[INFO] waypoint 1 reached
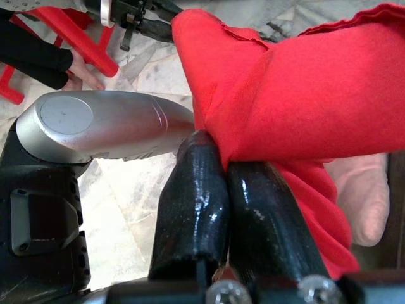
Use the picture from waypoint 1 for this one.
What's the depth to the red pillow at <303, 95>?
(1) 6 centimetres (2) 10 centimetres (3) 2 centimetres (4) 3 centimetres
(1)
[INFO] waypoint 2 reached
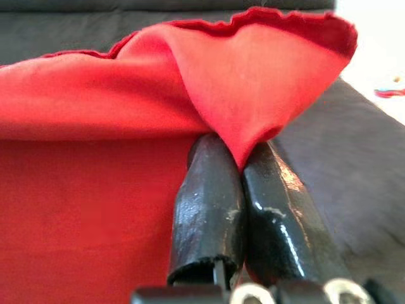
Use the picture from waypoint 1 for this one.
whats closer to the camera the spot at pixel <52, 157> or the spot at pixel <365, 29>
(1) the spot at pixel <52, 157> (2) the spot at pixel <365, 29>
(2)
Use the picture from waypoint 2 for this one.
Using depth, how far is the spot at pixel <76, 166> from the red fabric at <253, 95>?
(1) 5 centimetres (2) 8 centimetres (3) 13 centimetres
(2)
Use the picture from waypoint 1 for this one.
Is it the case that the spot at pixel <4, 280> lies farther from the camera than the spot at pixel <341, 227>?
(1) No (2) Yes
(2)
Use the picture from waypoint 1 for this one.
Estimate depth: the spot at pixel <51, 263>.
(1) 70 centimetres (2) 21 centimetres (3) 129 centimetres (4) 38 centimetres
(2)
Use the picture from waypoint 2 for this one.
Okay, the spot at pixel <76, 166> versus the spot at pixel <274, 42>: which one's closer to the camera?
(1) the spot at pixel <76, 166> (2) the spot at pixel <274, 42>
(2)
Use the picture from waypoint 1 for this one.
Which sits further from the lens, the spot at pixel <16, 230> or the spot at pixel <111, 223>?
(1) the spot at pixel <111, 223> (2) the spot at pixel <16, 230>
(1)
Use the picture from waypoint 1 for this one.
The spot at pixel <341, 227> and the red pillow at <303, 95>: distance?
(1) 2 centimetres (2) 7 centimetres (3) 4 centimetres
(2)
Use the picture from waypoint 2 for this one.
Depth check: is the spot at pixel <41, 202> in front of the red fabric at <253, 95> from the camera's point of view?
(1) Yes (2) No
(2)
